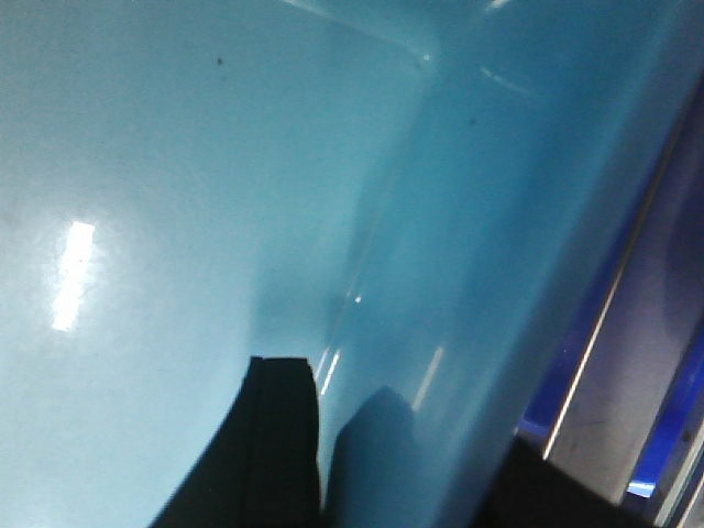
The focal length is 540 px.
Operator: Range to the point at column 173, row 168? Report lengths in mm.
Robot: The camera is 122 mm from the point at column 173, row 168.
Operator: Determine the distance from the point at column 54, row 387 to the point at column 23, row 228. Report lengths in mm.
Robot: They're about 40 mm apart.
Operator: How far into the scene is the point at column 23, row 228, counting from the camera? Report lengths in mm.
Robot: Close to 122 mm.
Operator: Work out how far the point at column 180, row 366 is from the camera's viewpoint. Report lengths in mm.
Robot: 136 mm or so.
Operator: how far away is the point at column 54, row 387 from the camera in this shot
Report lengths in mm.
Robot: That's 133 mm.
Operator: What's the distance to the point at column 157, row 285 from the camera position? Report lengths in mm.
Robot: That's 129 mm.
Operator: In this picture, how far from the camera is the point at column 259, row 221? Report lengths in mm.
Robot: The depth is 128 mm.
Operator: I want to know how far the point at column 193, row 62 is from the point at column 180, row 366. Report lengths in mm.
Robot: Close to 72 mm.
